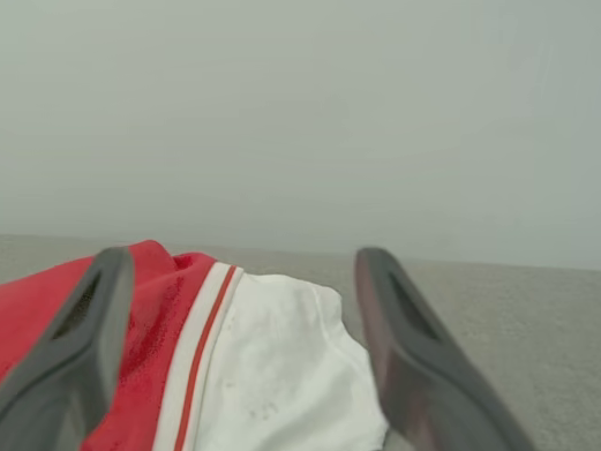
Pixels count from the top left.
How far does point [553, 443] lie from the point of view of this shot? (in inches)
~11.0 in

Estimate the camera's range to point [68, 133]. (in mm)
~603 mm

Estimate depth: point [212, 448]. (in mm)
~245 mm

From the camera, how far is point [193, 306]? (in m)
~0.288 m

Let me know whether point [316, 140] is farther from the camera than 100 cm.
No

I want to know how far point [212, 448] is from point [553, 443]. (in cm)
~16.3 cm

